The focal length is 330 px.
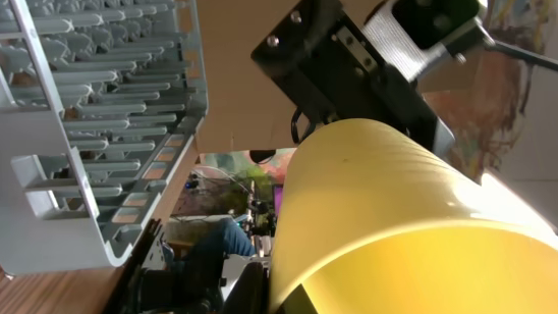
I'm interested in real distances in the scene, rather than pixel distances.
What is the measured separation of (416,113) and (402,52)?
0.042 meters

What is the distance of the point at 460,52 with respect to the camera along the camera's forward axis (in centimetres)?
21.1

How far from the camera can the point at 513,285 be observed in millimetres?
89

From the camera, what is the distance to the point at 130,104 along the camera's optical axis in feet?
1.433

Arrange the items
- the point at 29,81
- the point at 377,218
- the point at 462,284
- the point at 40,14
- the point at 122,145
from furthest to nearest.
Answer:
the point at 122,145 > the point at 40,14 > the point at 29,81 > the point at 462,284 > the point at 377,218

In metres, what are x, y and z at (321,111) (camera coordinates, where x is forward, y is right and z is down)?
(0.234, 0.030, -0.032)

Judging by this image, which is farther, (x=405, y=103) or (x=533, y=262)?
(x=405, y=103)

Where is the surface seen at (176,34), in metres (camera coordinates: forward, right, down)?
(0.642, -0.200, -0.239)

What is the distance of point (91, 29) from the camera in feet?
1.398

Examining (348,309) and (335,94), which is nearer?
(348,309)

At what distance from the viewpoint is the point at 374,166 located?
3.31 inches

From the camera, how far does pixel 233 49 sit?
86.4 cm

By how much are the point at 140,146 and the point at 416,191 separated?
0.452 m

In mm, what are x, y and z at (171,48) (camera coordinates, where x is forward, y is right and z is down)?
(649, -213, -214)

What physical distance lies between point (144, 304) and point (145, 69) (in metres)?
0.387

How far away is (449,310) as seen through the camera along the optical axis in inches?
4.15

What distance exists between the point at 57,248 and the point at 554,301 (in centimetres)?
33.9

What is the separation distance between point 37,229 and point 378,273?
0.289 metres

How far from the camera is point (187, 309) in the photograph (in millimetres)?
471

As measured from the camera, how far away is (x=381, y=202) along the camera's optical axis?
6.7 centimetres

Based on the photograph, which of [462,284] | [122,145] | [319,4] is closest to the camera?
[462,284]

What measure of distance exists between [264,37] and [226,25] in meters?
0.100

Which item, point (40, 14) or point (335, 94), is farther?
point (40, 14)
